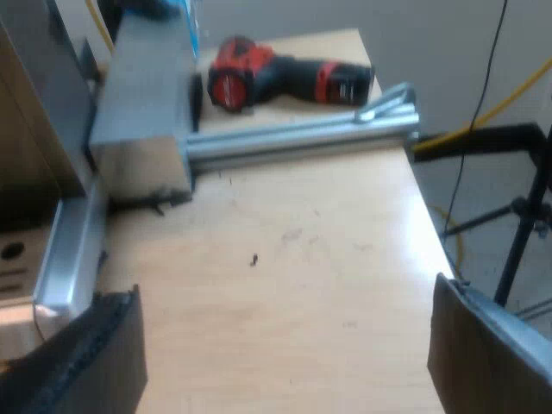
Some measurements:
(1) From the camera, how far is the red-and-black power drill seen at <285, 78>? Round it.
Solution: 0.6 m
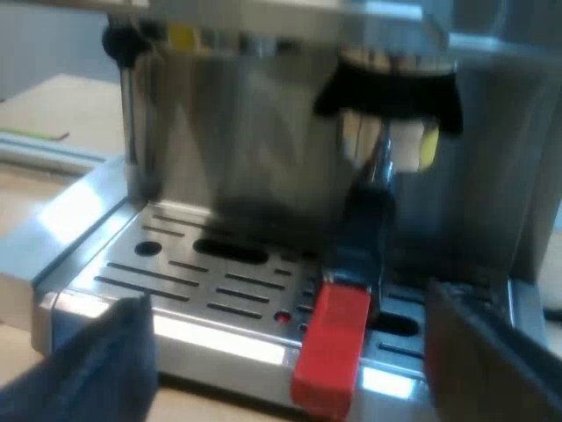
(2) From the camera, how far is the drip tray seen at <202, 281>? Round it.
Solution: 0.4 m
